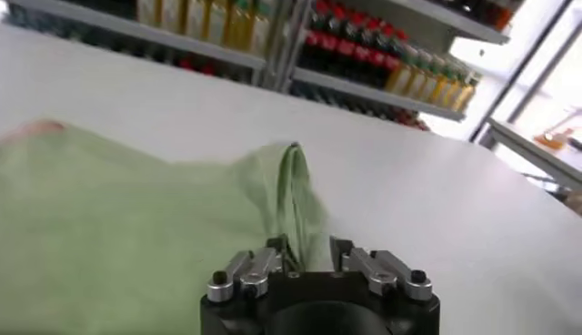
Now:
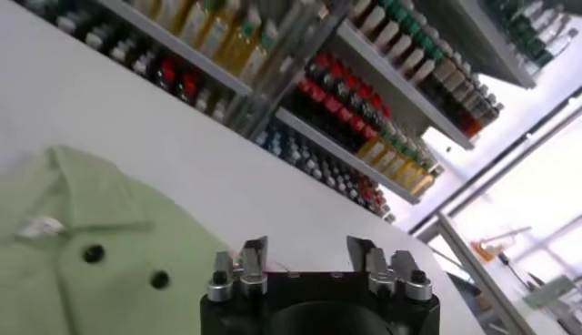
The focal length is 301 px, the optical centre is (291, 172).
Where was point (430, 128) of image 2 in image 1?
[455, 40]
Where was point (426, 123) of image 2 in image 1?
[449, 35]
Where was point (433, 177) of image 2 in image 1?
[472, 87]
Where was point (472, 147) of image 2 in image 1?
[507, 39]
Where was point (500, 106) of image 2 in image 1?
out of view
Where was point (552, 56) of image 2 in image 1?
out of view
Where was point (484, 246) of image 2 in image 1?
[549, 136]
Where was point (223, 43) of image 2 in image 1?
[225, 26]
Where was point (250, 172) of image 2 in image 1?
[285, 116]
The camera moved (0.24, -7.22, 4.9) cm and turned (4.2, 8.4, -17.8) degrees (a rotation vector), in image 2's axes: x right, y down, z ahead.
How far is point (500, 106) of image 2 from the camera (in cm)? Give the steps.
Same point in image 1: out of view, so can't triangulate
Depth by eye ≈ 130.2 cm
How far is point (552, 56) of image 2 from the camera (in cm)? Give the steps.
Same point in image 1: out of view, so can't triangulate
Depth by eye ≈ 123.4 cm
